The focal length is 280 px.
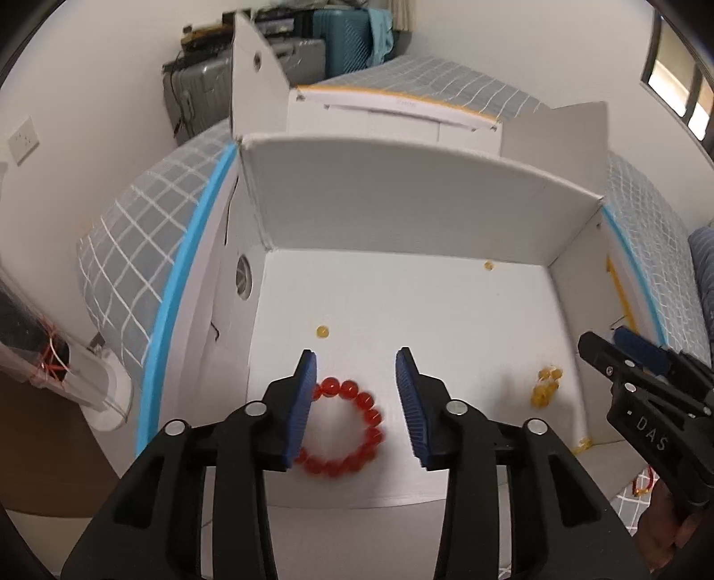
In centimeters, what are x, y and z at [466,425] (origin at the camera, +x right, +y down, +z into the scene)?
(3.2, 3.8, 6.7)

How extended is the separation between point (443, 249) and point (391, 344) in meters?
0.109

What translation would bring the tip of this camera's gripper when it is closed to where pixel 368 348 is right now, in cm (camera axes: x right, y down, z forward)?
(1.1, 0.9, 8.4)

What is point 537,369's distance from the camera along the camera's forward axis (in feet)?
0.695

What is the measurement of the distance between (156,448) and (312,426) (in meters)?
0.139

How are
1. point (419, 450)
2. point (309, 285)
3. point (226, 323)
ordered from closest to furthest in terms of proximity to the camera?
1. point (419, 450)
2. point (226, 323)
3. point (309, 285)

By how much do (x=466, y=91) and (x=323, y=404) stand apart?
3.224 ft

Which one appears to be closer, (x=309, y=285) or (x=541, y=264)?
(x=309, y=285)

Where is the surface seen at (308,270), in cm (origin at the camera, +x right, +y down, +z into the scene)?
(-4.3, -2.1, 24.5)

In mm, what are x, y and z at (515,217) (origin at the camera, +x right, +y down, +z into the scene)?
(147, -69, 215)

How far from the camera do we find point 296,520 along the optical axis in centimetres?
14.4

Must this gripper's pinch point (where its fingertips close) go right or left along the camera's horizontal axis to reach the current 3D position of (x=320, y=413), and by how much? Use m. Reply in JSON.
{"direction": "left", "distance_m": 0.025}

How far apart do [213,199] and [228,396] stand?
0.391 feet

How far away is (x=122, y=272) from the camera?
0.228 meters

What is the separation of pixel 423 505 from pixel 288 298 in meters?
0.202

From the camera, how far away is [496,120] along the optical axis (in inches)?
13.71

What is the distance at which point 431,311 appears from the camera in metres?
0.235

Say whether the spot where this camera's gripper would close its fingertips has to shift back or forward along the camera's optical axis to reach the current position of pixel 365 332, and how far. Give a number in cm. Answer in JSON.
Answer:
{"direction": "forward", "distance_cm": 9.0}

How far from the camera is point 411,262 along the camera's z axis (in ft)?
0.850

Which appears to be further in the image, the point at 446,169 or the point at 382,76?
the point at 382,76

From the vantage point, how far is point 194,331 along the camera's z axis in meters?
0.110

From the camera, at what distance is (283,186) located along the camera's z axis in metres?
0.189

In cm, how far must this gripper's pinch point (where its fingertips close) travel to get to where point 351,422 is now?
7.9

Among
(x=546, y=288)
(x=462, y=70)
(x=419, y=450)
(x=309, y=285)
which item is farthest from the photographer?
(x=462, y=70)

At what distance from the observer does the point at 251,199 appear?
19.1cm

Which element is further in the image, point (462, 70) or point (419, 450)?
point (462, 70)

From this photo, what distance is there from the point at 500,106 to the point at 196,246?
96.1cm
